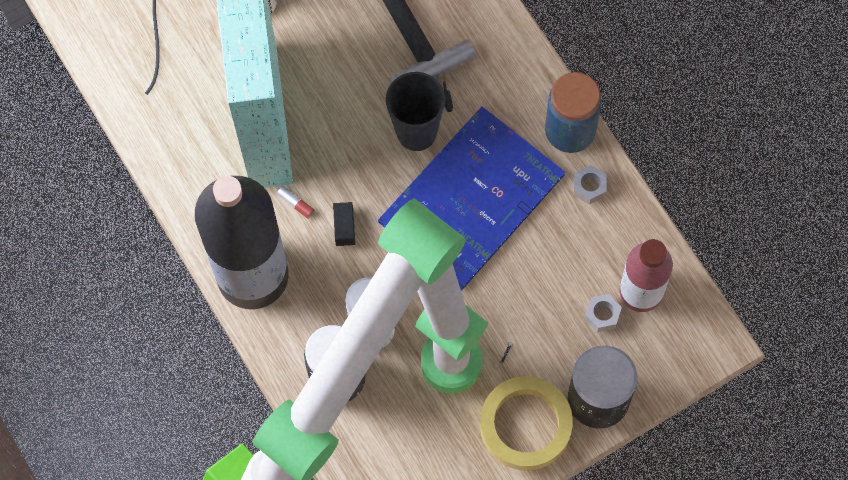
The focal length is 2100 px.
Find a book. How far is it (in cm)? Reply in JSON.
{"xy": [482, 188], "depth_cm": 256.6}
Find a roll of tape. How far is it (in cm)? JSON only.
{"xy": [530, 389], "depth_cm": 247.3}
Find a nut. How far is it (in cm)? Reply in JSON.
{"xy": [607, 303], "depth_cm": 251.6}
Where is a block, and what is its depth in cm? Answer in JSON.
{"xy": [344, 224], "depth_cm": 253.7}
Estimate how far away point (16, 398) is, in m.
3.15
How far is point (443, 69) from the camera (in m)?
2.61
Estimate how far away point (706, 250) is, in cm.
320.9
